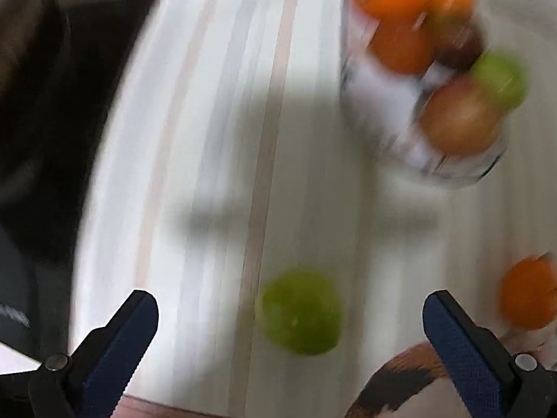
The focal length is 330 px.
**Any idea how wide the small green fruit near column 300, row 310 is? Reply in plain English.**
Around 5.5 cm, I'd say.

**Can you see whether the black stove or the small green fruit near column 300, row 310 is farther from the camera? Reply in plain English.**
The black stove is farther.

